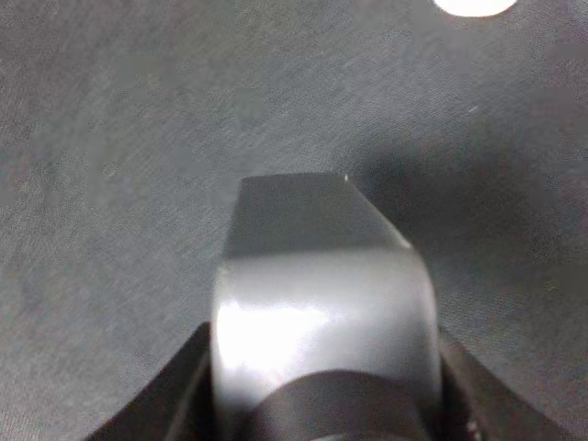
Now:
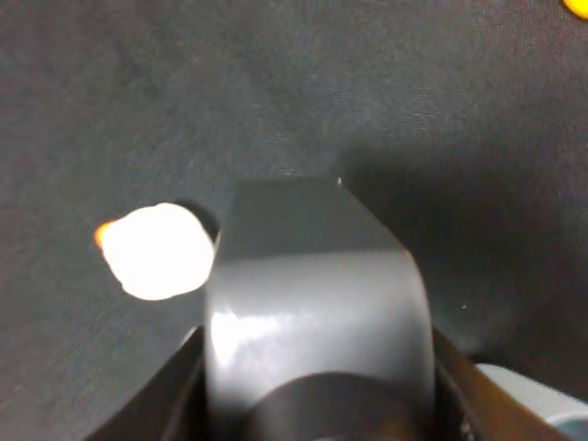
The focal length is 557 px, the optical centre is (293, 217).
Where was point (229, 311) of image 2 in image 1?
moved
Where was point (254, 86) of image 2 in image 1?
out of view
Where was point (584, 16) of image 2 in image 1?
out of view
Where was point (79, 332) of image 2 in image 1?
[376, 39]
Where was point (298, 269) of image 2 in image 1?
moved
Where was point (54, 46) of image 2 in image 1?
out of view
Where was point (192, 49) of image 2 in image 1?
out of view
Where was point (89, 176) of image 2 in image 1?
out of view
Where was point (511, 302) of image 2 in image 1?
out of view
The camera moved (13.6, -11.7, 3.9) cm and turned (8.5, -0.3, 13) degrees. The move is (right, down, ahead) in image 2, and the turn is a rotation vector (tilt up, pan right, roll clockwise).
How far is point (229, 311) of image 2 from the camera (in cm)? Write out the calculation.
Match in image 1: it moved, so can't triangulate
Depth by eye ≈ 8.8 cm
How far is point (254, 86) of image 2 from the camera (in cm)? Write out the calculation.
Match in image 1: out of view, so can't triangulate
Depth by eye ≈ 29.5 cm
